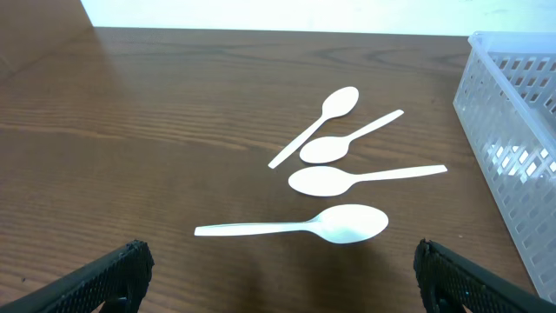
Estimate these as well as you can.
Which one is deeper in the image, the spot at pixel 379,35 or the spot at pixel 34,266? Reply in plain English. The spot at pixel 379,35, by depth.
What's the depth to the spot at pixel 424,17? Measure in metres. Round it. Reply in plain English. Estimated at 0.51 m.
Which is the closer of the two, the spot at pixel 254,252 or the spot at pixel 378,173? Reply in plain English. Should be the spot at pixel 254,252.
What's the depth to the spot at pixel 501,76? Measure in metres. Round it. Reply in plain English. I'd say 0.26 m.
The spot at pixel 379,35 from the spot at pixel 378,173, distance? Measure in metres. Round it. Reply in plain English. ~0.36 m
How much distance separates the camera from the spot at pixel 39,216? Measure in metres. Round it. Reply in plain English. Somewhere near 0.27 m.
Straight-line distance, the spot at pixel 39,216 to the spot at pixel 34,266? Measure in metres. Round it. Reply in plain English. About 0.06 m, straight-line.
